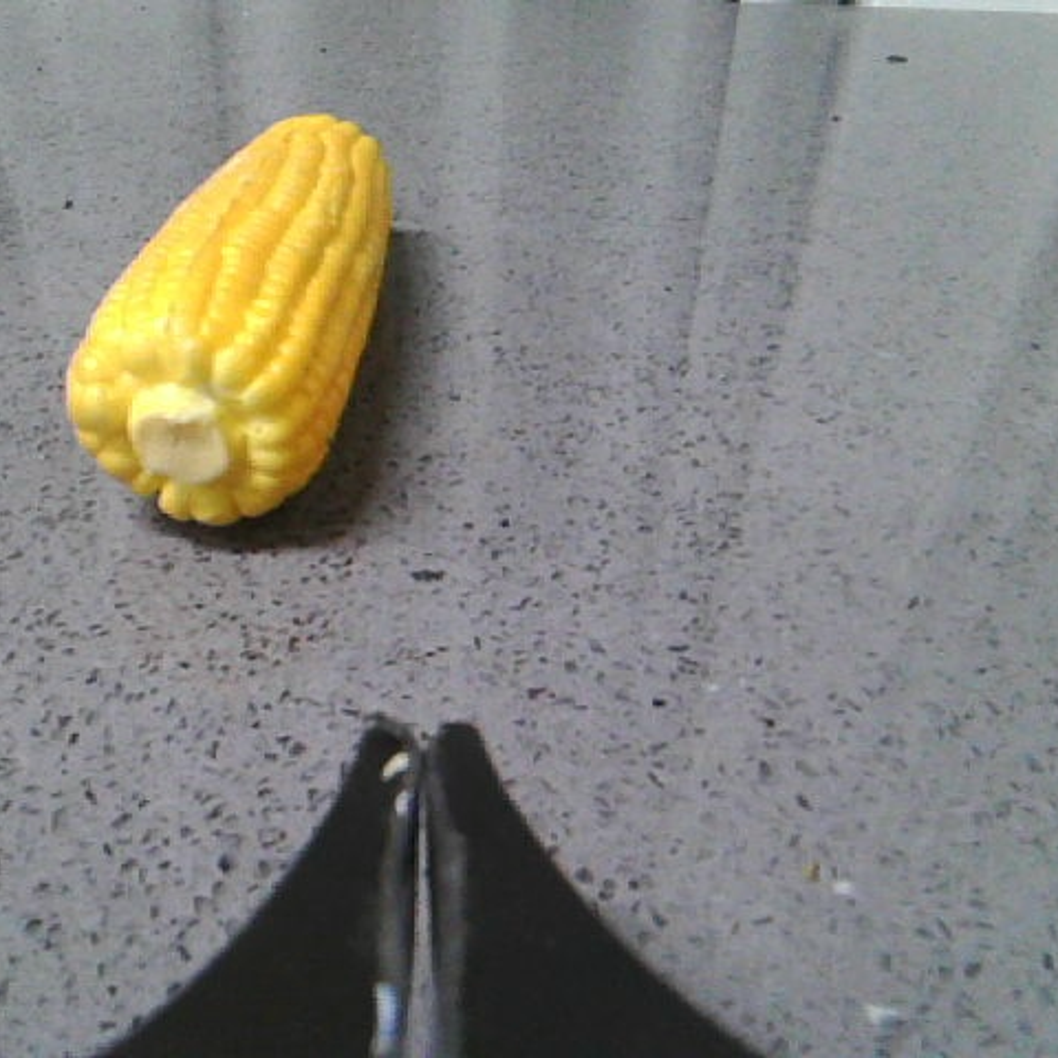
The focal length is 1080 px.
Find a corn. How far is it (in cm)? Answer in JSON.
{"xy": [210, 373], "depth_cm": 19.1}
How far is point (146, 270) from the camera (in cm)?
20.8
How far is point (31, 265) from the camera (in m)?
0.318
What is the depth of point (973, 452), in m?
0.245
